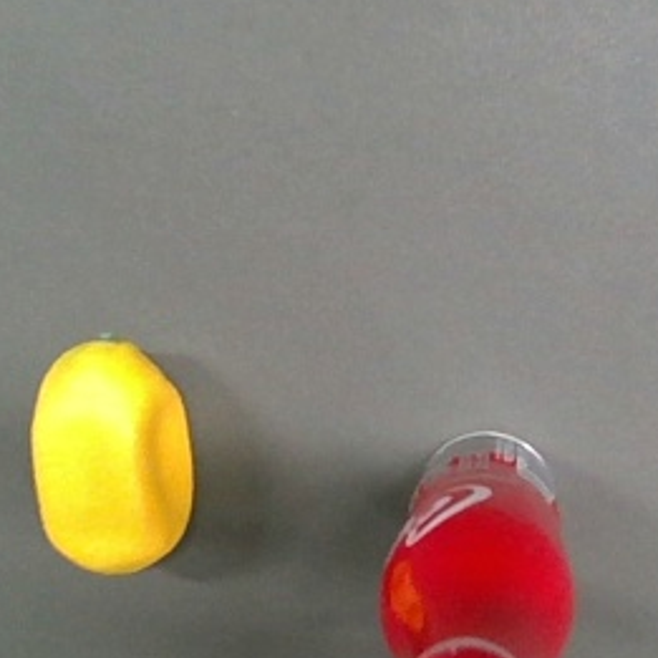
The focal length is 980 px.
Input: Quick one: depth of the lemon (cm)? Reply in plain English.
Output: Around 30.9 cm.
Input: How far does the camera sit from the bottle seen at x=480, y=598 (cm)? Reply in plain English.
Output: Estimated at 21.1 cm.
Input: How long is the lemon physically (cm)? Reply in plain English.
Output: Roughly 7.6 cm.
